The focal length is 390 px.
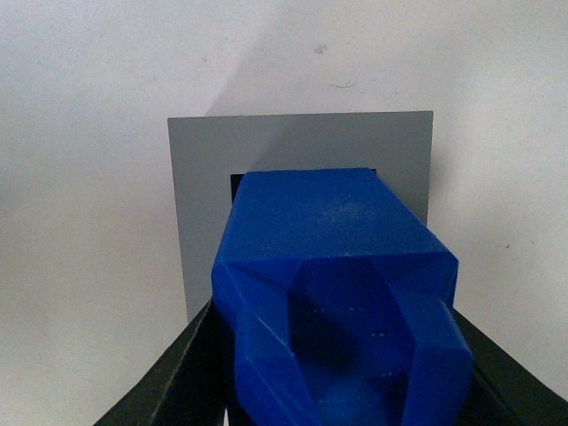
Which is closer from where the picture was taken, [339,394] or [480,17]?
[339,394]

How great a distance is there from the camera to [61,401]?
0.231m

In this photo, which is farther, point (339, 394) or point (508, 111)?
point (508, 111)

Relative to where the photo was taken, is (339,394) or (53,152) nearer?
(339,394)

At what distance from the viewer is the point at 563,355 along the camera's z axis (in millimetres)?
260

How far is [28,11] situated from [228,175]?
15.0cm

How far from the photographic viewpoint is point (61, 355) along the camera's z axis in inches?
8.87

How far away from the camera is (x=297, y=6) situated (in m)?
0.197

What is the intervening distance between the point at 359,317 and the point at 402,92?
0.168m

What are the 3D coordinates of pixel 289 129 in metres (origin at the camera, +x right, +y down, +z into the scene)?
(0.002, -0.027, 0.127)

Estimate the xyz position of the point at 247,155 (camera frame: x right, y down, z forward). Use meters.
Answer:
(-0.012, -0.019, 0.128)

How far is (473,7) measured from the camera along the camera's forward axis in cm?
20.5

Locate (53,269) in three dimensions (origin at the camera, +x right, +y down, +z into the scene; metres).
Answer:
(-0.129, 0.032, 0.215)

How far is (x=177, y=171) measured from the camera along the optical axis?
129 millimetres

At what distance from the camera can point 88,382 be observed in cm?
23.0

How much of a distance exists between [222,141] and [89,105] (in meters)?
0.112

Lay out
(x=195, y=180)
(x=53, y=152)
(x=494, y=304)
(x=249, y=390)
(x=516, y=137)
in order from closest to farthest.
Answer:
(x=249, y=390)
(x=195, y=180)
(x=53, y=152)
(x=516, y=137)
(x=494, y=304)

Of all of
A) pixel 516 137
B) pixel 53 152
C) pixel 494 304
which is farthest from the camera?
pixel 494 304

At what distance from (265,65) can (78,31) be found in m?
0.095

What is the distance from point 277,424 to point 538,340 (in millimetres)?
260

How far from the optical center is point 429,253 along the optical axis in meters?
0.074

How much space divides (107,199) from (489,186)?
21.9 cm

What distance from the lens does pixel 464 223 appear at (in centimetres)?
23.2
